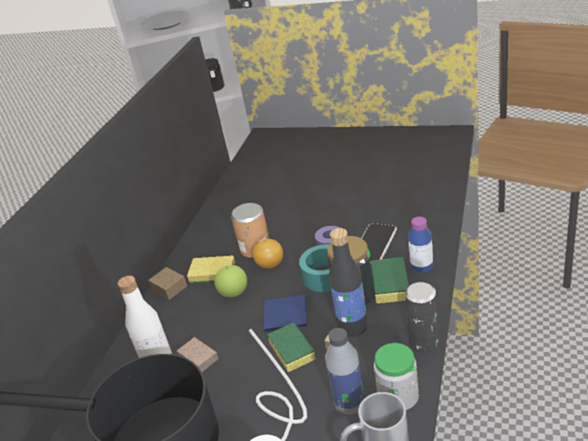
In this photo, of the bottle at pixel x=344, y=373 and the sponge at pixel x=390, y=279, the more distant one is the sponge.
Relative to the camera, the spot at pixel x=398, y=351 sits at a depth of 1.1 m.
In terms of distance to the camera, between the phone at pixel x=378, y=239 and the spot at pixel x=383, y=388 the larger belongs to the phone at pixel x=378, y=239.
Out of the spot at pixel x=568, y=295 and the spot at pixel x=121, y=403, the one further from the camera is the spot at pixel x=568, y=295.
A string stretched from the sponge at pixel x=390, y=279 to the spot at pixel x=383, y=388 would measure 0.3 m.
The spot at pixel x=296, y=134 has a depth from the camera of 2.0 m.
